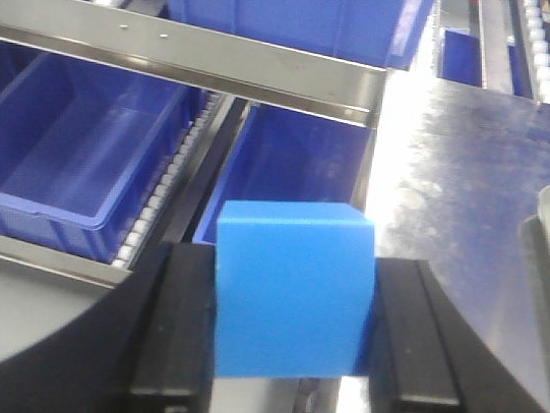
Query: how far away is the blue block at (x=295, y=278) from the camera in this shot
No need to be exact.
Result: ~10 cm
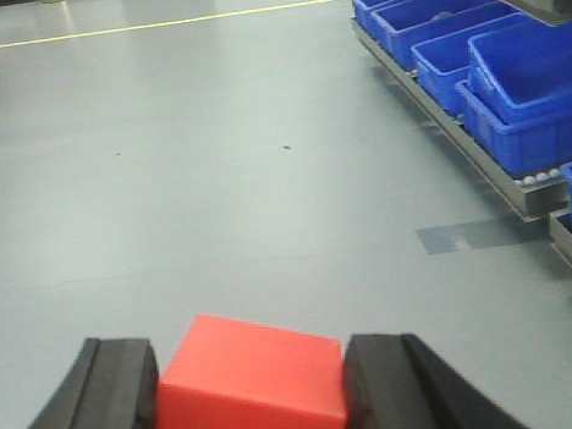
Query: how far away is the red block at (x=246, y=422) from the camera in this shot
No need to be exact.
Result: ~11 cm
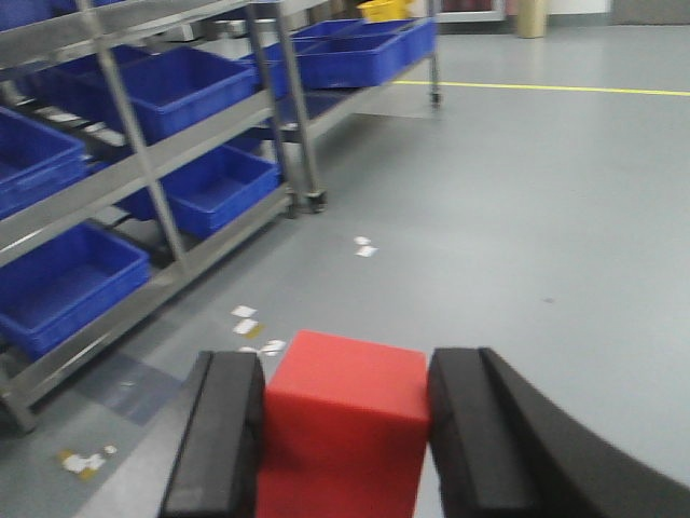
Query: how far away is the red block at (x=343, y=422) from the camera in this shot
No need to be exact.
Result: ~11 cm
